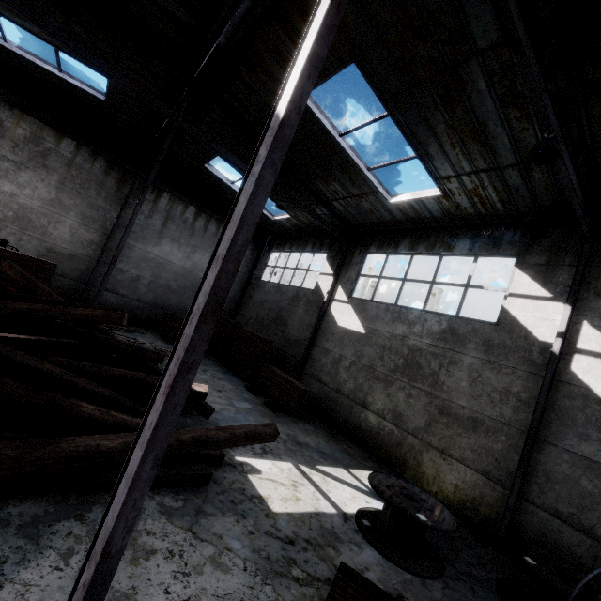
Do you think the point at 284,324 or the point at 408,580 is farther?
the point at 284,324

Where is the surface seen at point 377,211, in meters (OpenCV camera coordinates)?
(2.89, -3.35, 11.33)

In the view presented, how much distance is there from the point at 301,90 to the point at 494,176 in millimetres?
7408

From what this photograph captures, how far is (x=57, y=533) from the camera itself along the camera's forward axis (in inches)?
122

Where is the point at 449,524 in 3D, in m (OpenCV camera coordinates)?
(2.45, 3.69, 4.95)

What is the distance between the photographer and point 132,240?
15.7 meters

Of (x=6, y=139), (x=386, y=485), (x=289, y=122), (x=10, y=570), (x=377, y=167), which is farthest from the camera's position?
(x=6, y=139)

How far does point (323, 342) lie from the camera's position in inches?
498

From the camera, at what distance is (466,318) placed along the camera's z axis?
8.68 m

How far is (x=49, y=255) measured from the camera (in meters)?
13.8

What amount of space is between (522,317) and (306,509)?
22.3 ft

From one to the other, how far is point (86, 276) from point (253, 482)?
1414 cm

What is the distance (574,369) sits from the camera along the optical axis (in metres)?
6.54

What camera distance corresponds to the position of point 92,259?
48.5 ft

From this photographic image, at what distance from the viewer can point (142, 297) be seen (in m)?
16.3

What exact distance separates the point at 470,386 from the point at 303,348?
23.0ft

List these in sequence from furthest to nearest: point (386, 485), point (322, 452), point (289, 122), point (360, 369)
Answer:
point (360, 369)
point (322, 452)
point (386, 485)
point (289, 122)

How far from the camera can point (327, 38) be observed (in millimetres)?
2098

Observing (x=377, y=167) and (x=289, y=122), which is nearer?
(x=289, y=122)

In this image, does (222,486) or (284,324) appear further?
(284,324)

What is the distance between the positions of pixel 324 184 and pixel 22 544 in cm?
1125

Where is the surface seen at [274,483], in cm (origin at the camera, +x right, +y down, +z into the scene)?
(-49, 344, 565)

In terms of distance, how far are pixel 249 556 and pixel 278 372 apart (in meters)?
7.67
